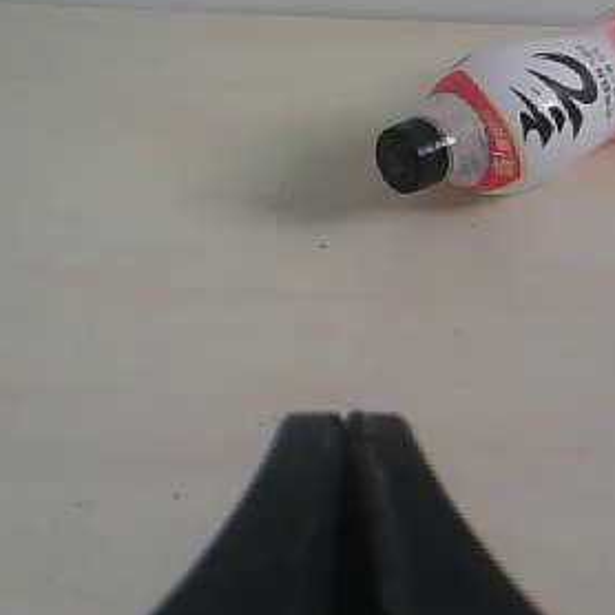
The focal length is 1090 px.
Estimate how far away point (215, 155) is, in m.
0.53
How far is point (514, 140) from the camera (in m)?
0.47
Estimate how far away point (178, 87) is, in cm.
59.5
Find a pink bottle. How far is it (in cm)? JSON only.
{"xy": [558, 98], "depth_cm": 47.3}
